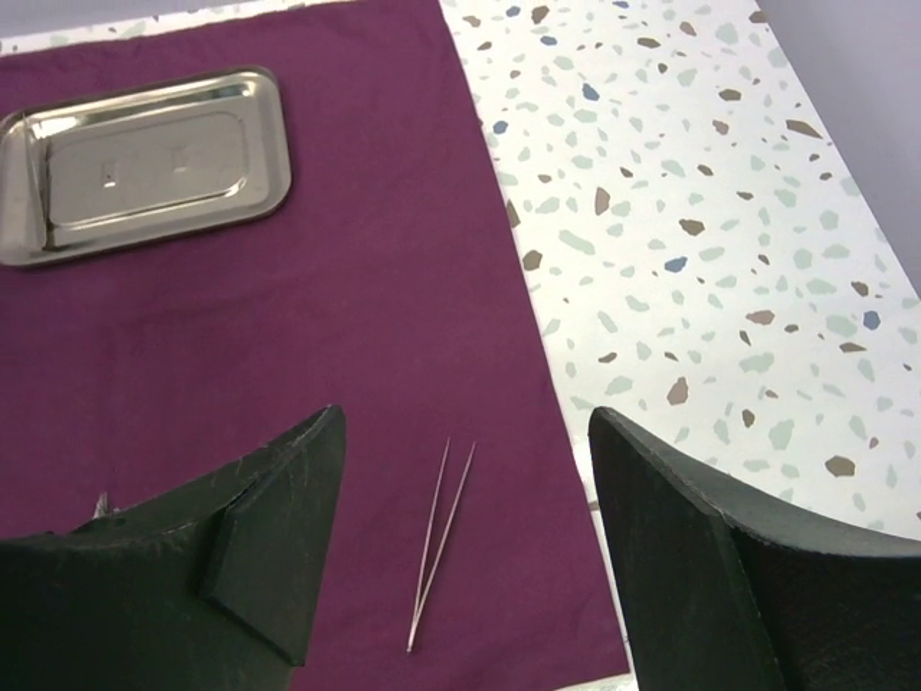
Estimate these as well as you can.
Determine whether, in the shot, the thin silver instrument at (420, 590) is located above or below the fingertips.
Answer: below
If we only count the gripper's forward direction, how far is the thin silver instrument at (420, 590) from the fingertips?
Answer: approximately 2.7 centimetres
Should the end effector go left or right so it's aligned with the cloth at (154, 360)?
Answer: left
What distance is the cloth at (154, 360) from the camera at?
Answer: approximately 40.6 centimetres
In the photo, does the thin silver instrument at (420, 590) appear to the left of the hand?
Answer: yep
